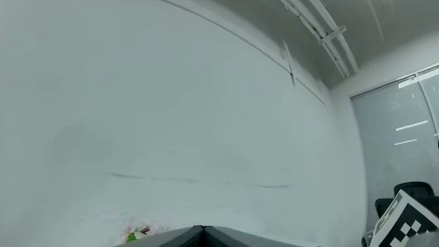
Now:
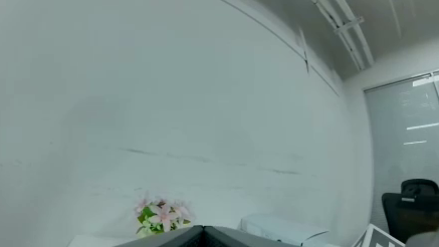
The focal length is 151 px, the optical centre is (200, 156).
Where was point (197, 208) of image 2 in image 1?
hidden
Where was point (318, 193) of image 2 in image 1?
[310, 204]
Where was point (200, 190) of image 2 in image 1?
[187, 212]
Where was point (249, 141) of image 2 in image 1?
[236, 159]
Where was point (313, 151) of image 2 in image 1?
[303, 163]
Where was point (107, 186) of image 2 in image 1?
[93, 211]
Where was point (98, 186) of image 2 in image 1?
[84, 211]
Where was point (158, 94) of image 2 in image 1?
[142, 117]
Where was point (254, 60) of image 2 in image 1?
[239, 77]
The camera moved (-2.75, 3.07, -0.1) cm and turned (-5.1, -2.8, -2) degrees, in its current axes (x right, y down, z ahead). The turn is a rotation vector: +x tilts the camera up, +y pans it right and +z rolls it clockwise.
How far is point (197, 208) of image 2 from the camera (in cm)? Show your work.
In image 1: hidden, so can't triangulate
Estimated depth ≈ 57.6 cm
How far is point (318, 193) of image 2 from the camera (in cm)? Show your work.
In image 1: (310, 204)
Lens distortion: too large to triangulate
Estimated depth ≈ 100.6 cm
